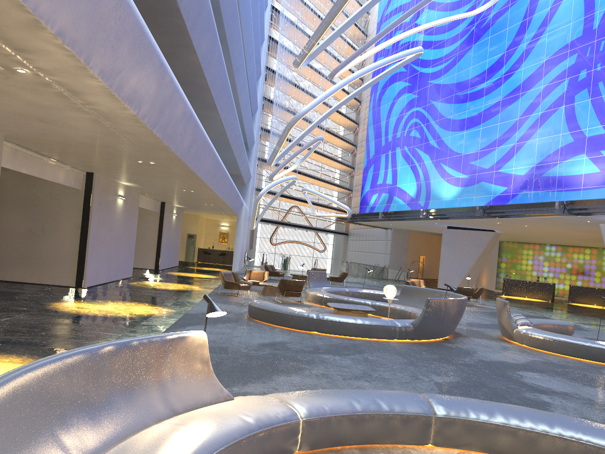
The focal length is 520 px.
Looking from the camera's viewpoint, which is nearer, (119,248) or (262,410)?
(262,410)

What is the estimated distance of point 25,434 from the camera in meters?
2.75

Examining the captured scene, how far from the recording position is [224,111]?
59.0 feet

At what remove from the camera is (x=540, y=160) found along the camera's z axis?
81.7ft

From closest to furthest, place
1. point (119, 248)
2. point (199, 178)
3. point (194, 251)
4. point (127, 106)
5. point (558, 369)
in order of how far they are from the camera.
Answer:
point (127, 106), point (558, 369), point (199, 178), point (119, 248), point (194, 251)

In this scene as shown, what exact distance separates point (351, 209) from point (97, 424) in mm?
57918

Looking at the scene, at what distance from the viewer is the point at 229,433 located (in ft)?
12.7

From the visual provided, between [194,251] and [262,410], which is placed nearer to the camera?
[262,410]

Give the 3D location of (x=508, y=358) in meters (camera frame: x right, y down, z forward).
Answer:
(4.08, 2.25, 10.38)

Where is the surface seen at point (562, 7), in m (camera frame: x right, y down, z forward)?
(12.15, -11.11, 24.50)

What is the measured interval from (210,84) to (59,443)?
12777mm

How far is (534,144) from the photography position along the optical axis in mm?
25330

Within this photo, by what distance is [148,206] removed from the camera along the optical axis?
23.9 meters

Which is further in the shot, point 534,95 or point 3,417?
point 534,95

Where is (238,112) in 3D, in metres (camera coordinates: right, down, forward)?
(-3.63, -7.60, 29.96)

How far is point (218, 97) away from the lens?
16.2m

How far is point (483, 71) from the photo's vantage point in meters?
29.3

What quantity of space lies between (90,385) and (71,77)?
388 centimetres

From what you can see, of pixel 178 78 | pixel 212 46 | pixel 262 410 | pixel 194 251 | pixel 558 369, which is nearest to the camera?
pixel 262 410

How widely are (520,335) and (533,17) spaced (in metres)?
20.4

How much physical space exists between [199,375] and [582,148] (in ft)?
75.5

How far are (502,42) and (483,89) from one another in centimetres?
252

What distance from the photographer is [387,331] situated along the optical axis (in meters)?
11.0
